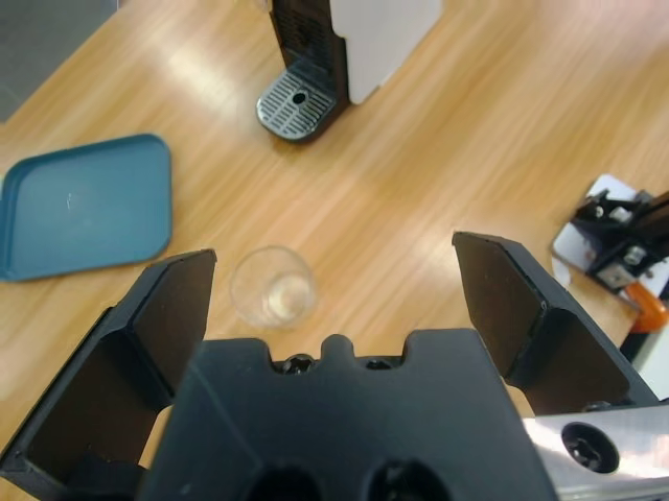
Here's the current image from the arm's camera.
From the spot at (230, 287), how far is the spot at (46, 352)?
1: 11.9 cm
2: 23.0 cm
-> 2
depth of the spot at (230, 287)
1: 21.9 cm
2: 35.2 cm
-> 2
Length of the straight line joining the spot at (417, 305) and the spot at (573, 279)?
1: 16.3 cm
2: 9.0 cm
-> 1
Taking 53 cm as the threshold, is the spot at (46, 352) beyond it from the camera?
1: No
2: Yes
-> 1
